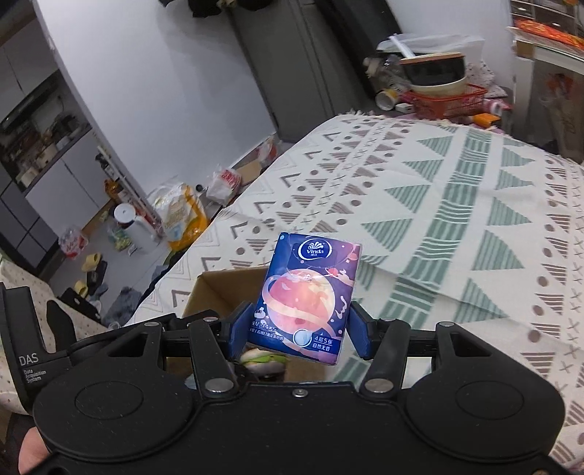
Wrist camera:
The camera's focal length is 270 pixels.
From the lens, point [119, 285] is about 1254 mm away.
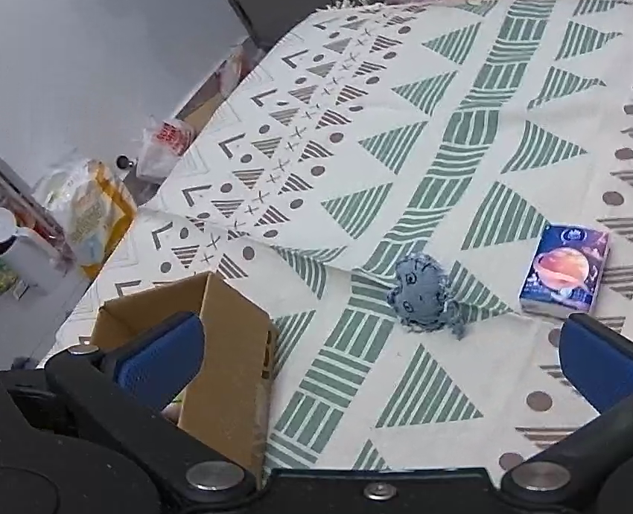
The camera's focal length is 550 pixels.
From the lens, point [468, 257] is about 424 mm away.
